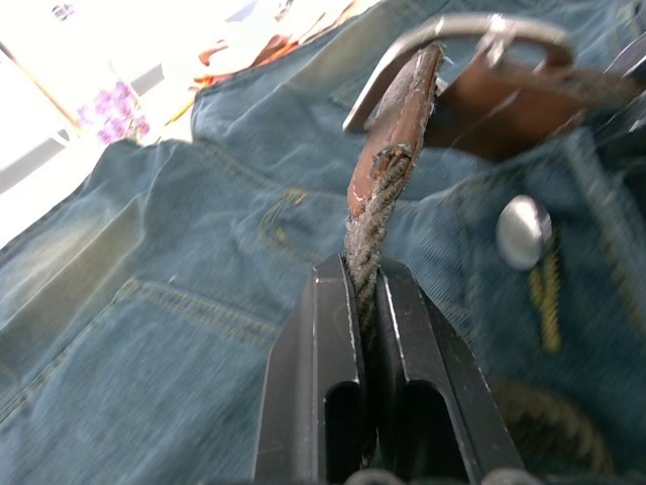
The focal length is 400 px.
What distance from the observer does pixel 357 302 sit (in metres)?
0.076

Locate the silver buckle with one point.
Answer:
(454, 34)

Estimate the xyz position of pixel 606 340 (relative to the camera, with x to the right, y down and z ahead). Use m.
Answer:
(0.065, 0.022, 0.090)

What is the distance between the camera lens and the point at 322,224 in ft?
0.607

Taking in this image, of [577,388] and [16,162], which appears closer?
[577,388]

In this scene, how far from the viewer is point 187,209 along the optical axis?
253 millimetres

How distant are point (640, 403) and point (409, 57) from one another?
0.300ft

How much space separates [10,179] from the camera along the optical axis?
539 mm

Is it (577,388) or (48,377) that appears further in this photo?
(48,377)

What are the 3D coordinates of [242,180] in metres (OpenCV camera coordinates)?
(-0.050, -0.039, 0.247)

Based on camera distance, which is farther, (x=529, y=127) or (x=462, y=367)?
(x=529, y=127)

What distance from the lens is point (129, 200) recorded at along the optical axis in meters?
0.304

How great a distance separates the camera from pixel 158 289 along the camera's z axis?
8.19 inches

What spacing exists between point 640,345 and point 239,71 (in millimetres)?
450

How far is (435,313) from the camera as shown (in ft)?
0.233

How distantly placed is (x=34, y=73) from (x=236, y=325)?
33.3 cm

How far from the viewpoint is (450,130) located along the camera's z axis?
12.3 centimetres

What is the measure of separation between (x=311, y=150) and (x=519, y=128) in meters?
0.141
